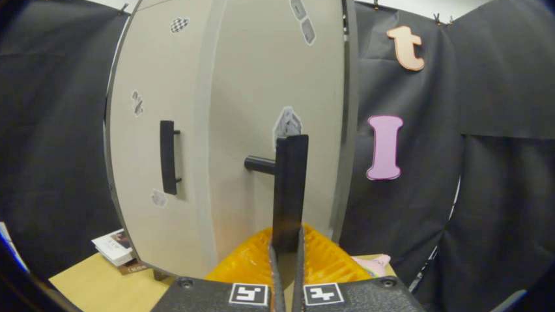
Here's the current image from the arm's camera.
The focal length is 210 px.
(1) Which is nearer to us in this shot, the spot at 262,255 or the spot at 185,204?
A. the spot at 185,204
B. the spot at 262,255
Solution: B. the spot at 262,255
(2) Tell me the distance from the viewpoint to the spot at 425,273.
A. 25.5 centimetres
B. 40.9 centimetres
C. 15.8 centimetres
D. 65.9 centimetres
Solution: B. 40.9 centimetres
(3) Can you tell how far the spot at 382,111 is from the camera?
A. 188.0 centimetres
B. 18.8 centimetres
C. 40.5 centimetres
D. 87.2 centimetres
Solution: C. 40.5 centimetres
(4) Tell me the distance from the camera to the spot at 429,90.
A. 37.7 centimetres
B. 59.7 centimetres
C. 94.6 centimetres
Solution: A. 37.7 centimetres
(5) Where along the depth axis is the spot at 438,71, counting from the camera?
A. 20.9 centimetres
B. 36.6 centimetres
C. 64.0 centimetres
D. 11.9 centimetres
Solution: B. 36.6 centimetres
(6) What is the Euclidean distance between the spot at 425,273 and the spot at 429,90?
A. 183.9 centimetres
B. 325.1 centimetres
C. 58.8 centimetres
D. 104.0 centimetres
Solution: C. 58.8 centimetres
(7) For this image, determine the depth of the spot at 389,140.
A. 40.6 centimetres
B. 71.7 centimetres
Solution: A. 40.6 centimetres
